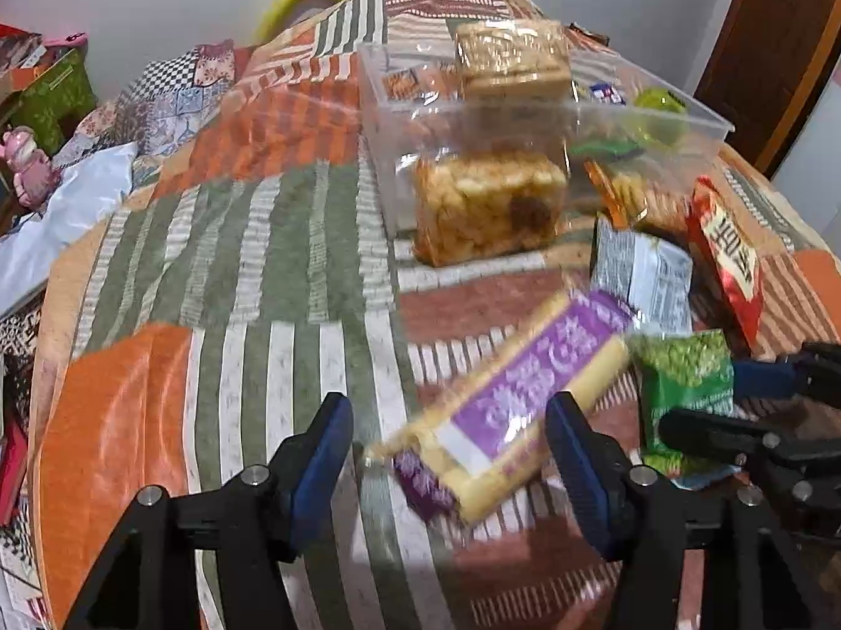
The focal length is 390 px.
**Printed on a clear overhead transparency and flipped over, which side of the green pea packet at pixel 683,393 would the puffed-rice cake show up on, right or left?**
Right

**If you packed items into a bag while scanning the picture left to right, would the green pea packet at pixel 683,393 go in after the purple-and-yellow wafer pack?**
Yes

